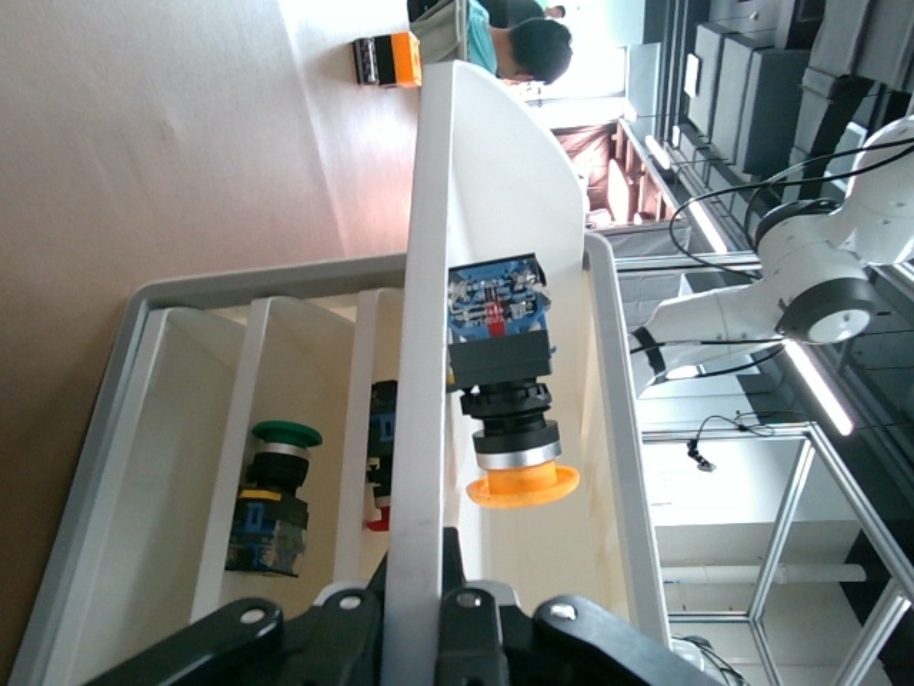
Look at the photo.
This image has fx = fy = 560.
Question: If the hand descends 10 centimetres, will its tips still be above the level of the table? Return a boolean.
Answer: True

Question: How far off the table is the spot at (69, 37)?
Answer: 0.0 centimetres

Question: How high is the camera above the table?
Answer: 24.5 centimetres

